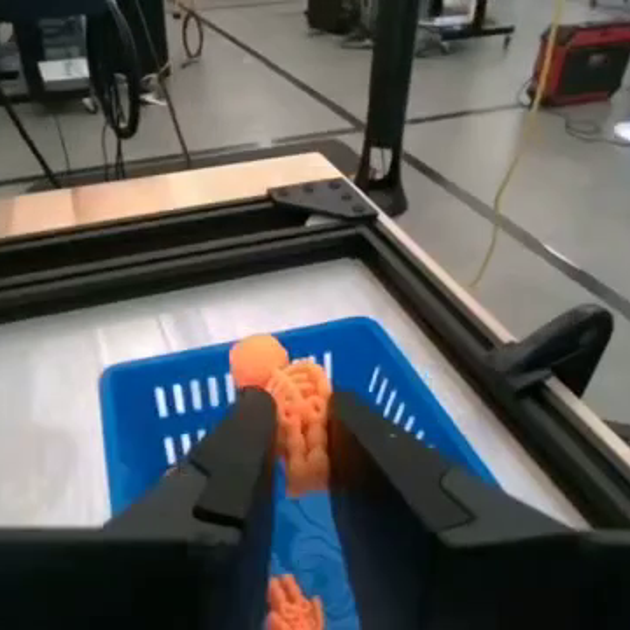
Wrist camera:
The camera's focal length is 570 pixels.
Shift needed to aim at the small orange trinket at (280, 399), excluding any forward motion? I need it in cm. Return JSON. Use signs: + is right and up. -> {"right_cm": -0.4, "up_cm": 0.5}
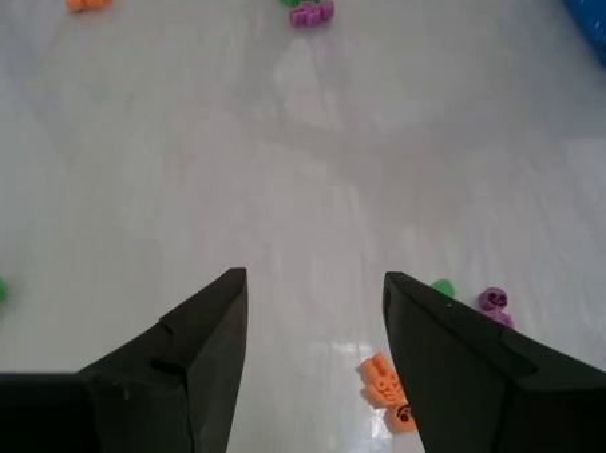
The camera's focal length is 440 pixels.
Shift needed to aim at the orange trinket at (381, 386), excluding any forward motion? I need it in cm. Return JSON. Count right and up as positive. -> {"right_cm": 4.1, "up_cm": -9.4}
